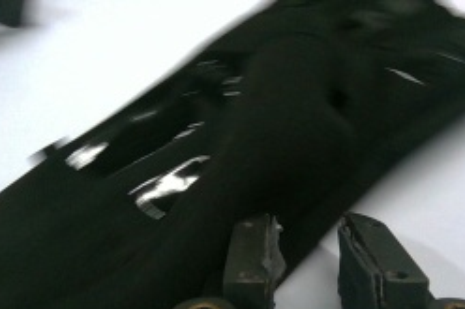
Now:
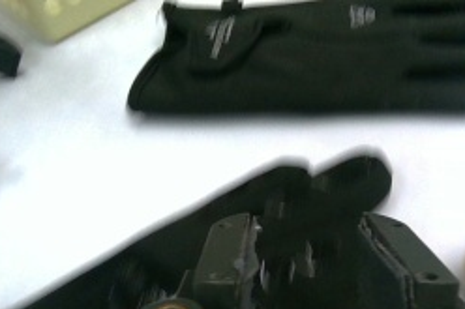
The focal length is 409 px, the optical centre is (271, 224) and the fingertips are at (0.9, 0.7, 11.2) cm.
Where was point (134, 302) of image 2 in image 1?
[215, 89]
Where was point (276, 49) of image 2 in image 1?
out of view
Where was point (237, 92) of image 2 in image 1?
out of view
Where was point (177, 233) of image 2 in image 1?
[252, 26]
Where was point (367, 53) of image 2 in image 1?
out of view
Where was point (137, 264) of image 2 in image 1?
[215, 60]
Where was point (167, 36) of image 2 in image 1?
out of view
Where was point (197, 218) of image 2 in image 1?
[269, 14]
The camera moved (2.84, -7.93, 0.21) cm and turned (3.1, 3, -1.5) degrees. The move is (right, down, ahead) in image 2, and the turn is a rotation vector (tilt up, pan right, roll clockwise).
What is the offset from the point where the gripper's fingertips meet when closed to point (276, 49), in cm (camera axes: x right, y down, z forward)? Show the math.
Same point in image 1: out of view, so can't triangulate
Depth by eye ≈ 23.0 cm
Right of the camera = (x - centre x) × depth / focal length = (276 - 271) × 23.0 / 409 = 0.3 cm
Down from the camera = (y - centre y) × depth / focal length = (49 - 224) × 23.0 / 409 = -9.8 cm
Offset = (right, down, depth) - fingertips = (0.3, -9.8, 23.0) - (0.9, 0.7, 11.2) = (-0.6, -10.5, 11.8) cm
Would the fingertips close on that exact spot? no
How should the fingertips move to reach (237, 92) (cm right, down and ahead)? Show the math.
Same point in image 1: out of view, so can't triangulate
Depth by eye ≈ 21.6 cm
Right of the camera = (x - centre x) × depth / focal length = (237 - 271) × 21.6 / 409 = -1.8 cm
Down from the camera = (y - centre y) × depth / focal length = (92 - 224) × 21.6 / 409 = -7.0 cm
Offset = (right, down, depth) - fingertips = (-1.8, -7.0, 21.6) - (0.9, 0.7, 11.2) = (-2.7, -7.7, 10.4) cm
Would the fingertips close on that exact spot? no
